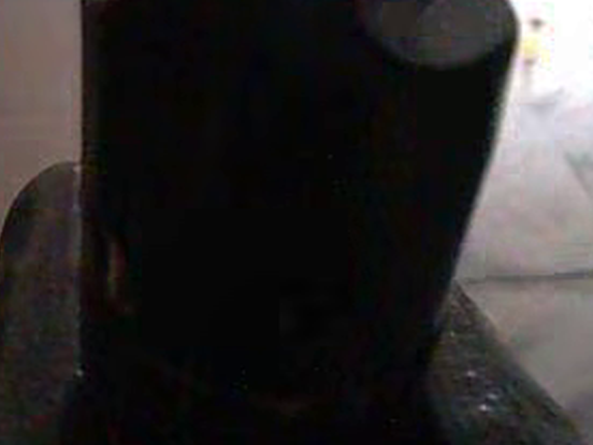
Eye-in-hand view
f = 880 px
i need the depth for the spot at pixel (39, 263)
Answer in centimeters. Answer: ~7.1 cm
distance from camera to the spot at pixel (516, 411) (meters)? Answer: ~0.066 m
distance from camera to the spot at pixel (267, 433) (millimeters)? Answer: ~61 mm
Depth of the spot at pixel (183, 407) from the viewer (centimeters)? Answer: ~6.0 cm
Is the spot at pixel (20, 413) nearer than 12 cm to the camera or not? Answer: Yes
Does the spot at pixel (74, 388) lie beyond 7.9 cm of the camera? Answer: No
